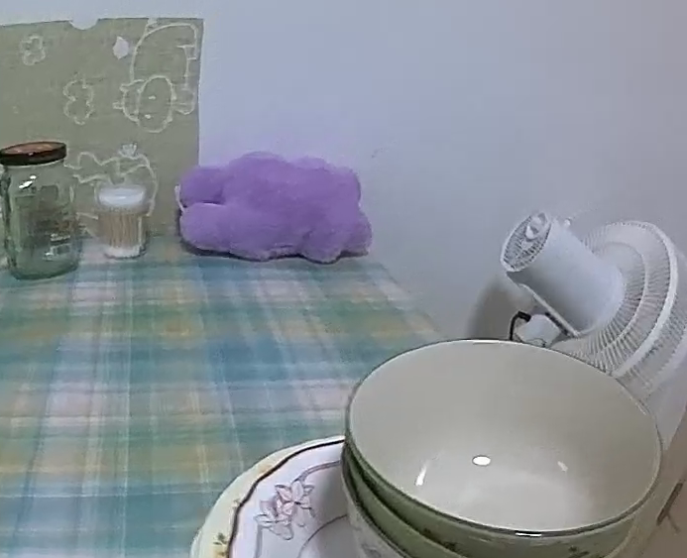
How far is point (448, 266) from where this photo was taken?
35.78 inches

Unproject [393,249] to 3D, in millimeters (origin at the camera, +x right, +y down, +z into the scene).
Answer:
(71, -43, 869)

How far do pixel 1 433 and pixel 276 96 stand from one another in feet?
1.74

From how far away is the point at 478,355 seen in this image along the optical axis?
0.28 metres

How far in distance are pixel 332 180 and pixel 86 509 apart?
0.51 meters

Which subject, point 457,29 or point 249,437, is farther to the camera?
point 457,29

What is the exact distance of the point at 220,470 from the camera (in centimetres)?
35.9

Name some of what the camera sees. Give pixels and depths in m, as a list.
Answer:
- white fan (608,295): 0.752 m

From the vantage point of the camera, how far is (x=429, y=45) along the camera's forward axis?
2.530 feet

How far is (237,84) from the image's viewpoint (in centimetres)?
71.9

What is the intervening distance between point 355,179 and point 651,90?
0.57m

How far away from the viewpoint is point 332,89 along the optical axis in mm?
758

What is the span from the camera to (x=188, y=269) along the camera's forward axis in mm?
658

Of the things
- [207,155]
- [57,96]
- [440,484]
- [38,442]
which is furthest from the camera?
[207,155]

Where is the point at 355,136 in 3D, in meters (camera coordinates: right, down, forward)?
(0.022, -0.187, 0.791)

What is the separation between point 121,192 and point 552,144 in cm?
62.1

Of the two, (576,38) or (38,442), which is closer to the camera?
(38,442)

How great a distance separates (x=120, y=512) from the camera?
308 mm
